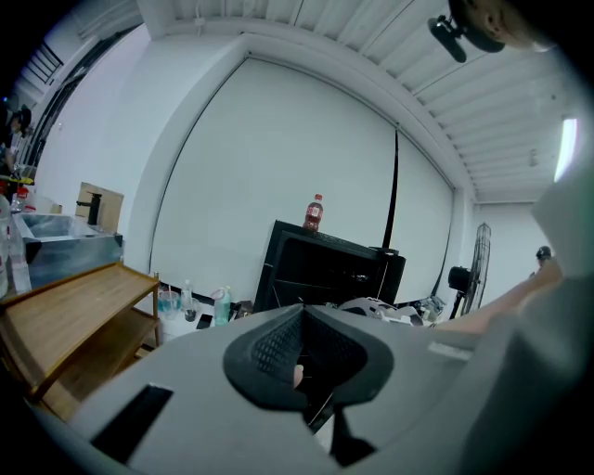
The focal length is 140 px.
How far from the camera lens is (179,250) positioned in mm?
722

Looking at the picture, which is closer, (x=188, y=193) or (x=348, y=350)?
(x=348, y=350)

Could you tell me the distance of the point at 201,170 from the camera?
74.7cm

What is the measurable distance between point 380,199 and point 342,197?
0.408 m

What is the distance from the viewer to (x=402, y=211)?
3.972 feet

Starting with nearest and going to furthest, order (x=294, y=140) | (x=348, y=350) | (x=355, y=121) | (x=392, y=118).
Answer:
(x=348, y=350)
(x=294, y=140)
(x=355, y=121)
(x=392, y=118)

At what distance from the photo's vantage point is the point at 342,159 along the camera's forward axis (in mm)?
1007

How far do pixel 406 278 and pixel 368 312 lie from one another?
1.500 metres

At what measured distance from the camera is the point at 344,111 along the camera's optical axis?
103.1 cm

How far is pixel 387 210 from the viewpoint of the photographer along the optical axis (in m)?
1.159

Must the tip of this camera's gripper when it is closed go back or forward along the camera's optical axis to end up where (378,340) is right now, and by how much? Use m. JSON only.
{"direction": "back", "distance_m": 0.057}

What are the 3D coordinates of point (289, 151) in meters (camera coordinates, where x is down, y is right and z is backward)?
(-0.586, -0.071, -0.890)

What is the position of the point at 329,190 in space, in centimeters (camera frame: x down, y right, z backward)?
(-32.7, 21.5, -97.5)

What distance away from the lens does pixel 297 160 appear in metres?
0.906

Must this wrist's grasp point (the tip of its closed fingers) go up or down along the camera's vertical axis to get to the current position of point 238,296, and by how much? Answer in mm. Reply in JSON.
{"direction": "down", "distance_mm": 334}

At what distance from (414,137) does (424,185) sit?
65.6 cm

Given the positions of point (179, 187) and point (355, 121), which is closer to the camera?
point (179, 187)

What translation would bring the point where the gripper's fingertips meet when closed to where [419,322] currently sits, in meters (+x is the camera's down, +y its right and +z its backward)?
(0.102, 0.206, -0.071)

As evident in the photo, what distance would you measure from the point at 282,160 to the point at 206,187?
1.727 feet

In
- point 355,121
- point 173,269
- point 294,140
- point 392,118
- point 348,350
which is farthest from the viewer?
point 392,118

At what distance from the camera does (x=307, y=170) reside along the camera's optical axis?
3.041 feet

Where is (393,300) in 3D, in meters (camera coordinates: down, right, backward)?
(0.203, 0.297, -0.369)

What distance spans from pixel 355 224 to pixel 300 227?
0.823m

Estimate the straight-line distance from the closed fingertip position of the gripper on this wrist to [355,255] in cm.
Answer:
32.1

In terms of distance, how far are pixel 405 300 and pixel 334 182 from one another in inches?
59.85

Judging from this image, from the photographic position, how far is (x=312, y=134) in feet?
3.070

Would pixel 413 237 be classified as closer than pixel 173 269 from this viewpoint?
No
